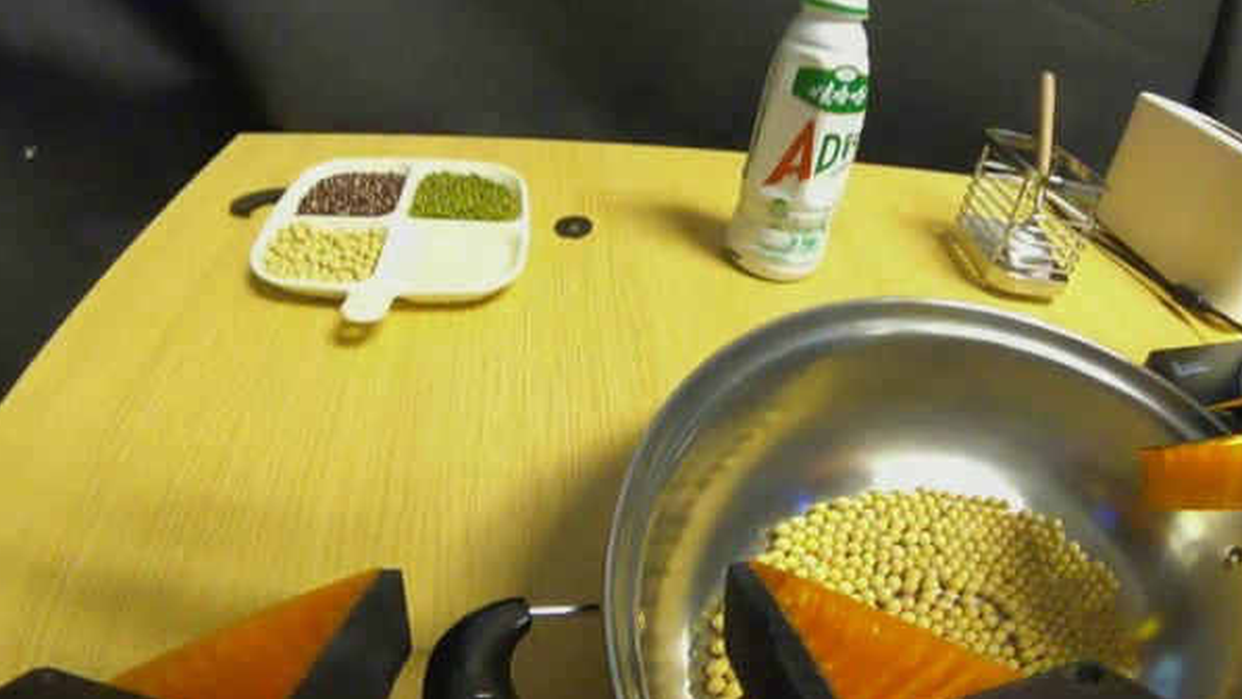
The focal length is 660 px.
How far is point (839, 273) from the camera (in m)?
0.42
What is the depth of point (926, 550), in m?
0.22
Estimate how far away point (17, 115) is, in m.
0.47
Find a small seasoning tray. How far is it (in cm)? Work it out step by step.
Pixel: (450, 259)
Opposite edges: (254, 241), (527, 241)
Size in the image = 527 - 254 = 273 px
Real size ≈ 16.3 cm
Distance from the camera = focal length × real size / size in the image = 660 × 16.3 / 273 = 39.4 cm
